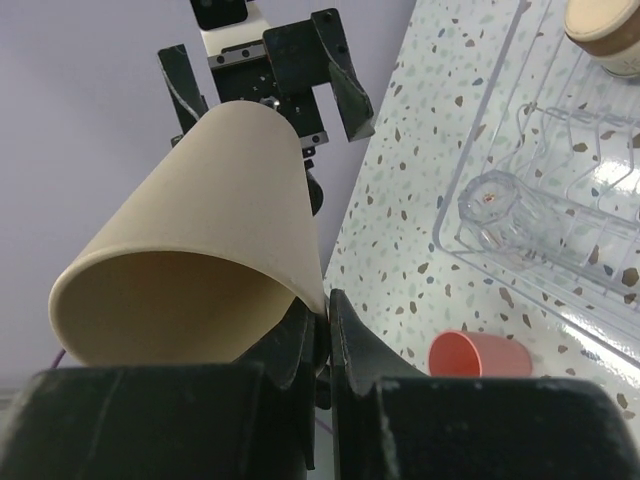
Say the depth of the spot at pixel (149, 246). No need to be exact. 0.10 m
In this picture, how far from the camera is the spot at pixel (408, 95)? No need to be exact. 0.72 m
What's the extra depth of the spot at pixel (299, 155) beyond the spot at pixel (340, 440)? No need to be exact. 0.13 m
